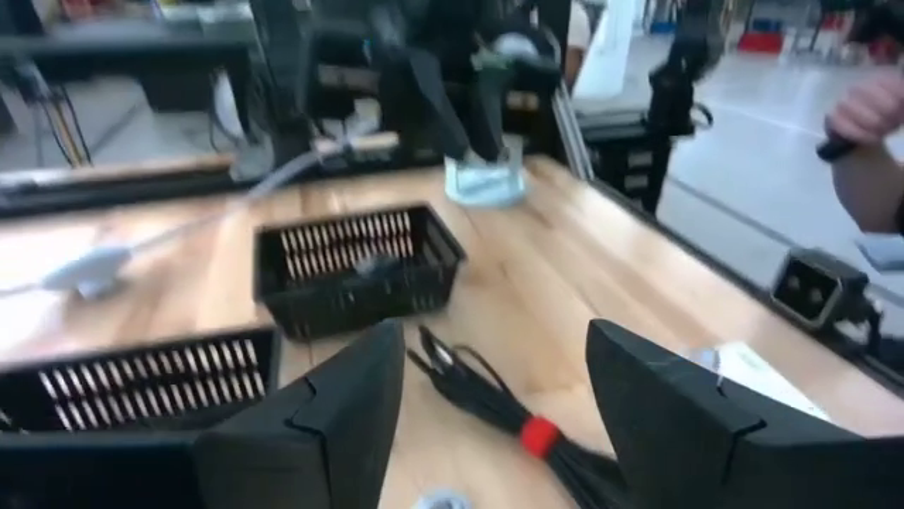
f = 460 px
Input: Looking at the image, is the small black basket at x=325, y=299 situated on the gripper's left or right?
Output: left
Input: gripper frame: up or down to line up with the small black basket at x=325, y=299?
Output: down
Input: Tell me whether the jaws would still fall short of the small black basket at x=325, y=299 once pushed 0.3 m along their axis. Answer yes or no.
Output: no
